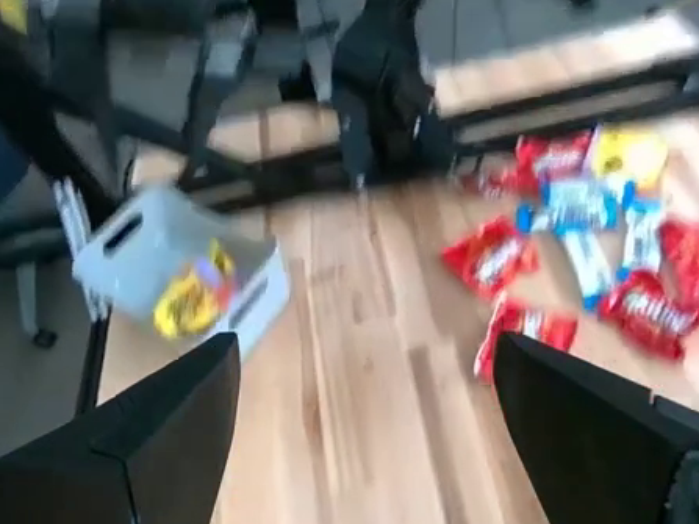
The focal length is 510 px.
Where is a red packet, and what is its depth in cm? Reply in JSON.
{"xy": [657, 319], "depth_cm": 42.8}
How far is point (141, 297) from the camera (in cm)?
56.5
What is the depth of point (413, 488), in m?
0.408
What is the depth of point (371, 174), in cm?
59.9
